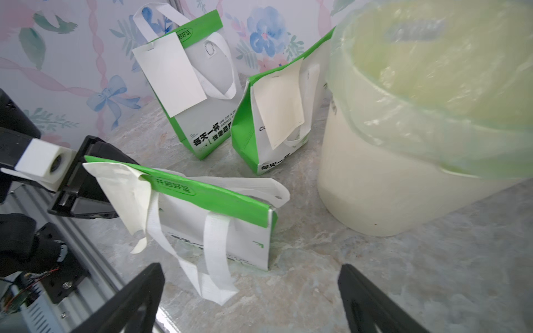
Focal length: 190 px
Q: does the tool need to go right to center on the bag @ <189, 75>
Reply YES or NO.
A: NO.
Q: How far does the hand have to reach forward to get level with the bag @ <189, 75>? Use cm. Just the number.
A: 36.6
